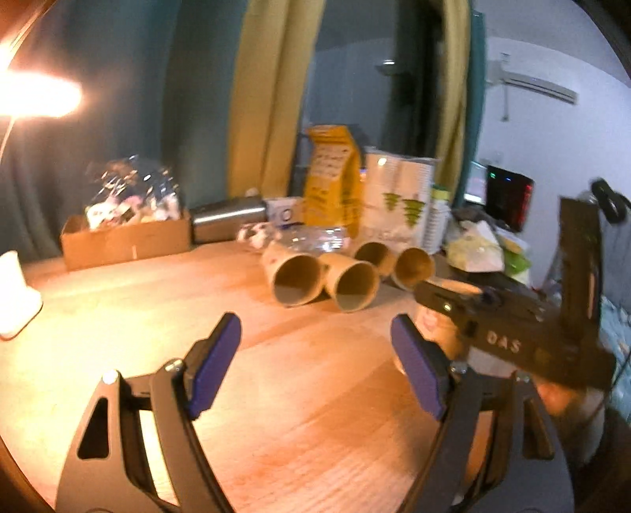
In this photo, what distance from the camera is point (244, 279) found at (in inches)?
14.17

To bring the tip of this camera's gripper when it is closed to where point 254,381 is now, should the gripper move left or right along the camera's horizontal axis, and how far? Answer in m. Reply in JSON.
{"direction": "left", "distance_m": 0.054}

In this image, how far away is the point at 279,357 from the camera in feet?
0.742

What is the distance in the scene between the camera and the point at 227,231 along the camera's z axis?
46.4 cm

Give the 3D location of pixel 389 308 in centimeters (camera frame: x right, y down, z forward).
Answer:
(10.9, 7.5, 33.3)

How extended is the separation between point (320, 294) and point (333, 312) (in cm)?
4.4

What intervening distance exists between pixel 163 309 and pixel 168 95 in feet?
1.416

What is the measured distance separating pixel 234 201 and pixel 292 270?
0.236 meters

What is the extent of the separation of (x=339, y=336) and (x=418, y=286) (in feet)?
0.403

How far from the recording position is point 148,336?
0.208 metres

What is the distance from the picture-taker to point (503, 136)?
149.2 cm

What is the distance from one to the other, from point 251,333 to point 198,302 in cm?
9.1

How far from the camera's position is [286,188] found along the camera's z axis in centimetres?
59.8

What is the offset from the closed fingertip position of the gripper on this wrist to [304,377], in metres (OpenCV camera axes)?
(-0.009, 0.079, 0.077)

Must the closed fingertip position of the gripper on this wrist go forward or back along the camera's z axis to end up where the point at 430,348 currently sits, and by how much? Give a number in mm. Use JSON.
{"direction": "back", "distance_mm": 44}

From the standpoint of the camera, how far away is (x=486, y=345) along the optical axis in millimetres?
109

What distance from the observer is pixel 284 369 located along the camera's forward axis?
0.213 meters

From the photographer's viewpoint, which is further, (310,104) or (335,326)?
(310,104)

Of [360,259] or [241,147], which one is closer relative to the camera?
[360,259]

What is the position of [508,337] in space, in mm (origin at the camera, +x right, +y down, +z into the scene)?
(108, 45, 96)

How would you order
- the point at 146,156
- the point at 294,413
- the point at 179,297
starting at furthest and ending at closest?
the point at 146,156, the point at 179,297, the point at 294,413

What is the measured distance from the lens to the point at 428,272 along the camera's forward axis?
1.209 feet

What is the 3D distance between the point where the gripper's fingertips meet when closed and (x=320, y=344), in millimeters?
137

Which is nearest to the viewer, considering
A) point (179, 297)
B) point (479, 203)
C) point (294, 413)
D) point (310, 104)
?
point (294, 413)

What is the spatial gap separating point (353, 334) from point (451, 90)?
4.275 feet

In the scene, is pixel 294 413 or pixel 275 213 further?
pixel 275 213

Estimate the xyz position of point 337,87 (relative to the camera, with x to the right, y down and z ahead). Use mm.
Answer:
(150, -1083, 1267)
